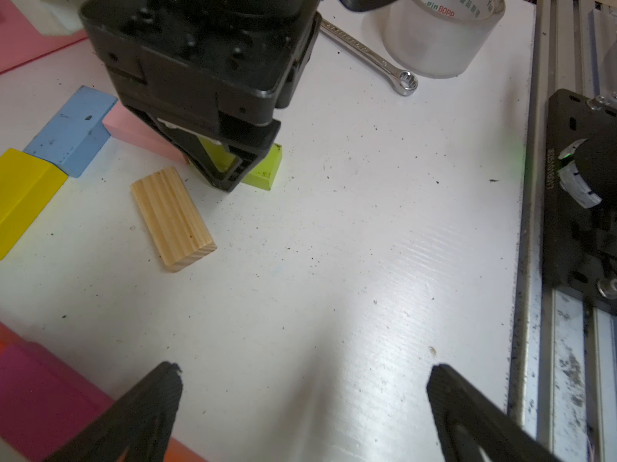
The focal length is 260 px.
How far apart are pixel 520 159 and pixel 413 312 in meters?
0.169

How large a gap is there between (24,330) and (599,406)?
13.18 inches

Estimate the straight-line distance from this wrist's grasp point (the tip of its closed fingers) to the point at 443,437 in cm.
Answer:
4.9

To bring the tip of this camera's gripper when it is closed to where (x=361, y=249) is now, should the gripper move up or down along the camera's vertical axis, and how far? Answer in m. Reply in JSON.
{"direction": "up", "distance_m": 0.038}

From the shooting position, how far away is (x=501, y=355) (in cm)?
16.5

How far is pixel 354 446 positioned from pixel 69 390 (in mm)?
143

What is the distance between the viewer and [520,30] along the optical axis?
296mm

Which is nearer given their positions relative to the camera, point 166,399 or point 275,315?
point 166,399

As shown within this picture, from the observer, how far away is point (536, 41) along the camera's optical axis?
0.963 ft

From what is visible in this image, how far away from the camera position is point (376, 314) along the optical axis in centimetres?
16.4

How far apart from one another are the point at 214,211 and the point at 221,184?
0.058ft

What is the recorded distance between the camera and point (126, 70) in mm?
88

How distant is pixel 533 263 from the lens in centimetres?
18.9

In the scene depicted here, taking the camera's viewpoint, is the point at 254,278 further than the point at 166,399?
Yes

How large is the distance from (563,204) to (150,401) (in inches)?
11.07

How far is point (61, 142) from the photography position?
0.165 meters

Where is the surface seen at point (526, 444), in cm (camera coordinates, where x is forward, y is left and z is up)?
(6.0, -5.1, -4.6)

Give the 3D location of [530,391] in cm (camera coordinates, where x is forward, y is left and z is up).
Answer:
(15.8, -13.4, -9.1)

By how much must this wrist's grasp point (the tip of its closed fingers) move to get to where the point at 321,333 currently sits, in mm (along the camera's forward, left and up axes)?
(60, -8, -8)

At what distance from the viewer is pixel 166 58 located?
8.2 centimetres

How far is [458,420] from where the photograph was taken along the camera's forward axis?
7.9cm

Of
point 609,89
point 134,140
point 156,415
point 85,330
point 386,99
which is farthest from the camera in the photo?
point 609,89

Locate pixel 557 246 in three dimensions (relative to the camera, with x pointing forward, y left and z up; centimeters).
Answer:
(18.5, -17.8, -1.1)

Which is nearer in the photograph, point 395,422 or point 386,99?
point 395,422

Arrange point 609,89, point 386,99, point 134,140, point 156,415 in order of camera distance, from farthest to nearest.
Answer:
point 609,89, point 386,99, point 134,140, point 156,415

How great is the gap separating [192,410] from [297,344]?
0.062 m

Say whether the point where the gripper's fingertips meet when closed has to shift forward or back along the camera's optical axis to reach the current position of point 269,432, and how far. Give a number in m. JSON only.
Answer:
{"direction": "forward", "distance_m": 0.040}
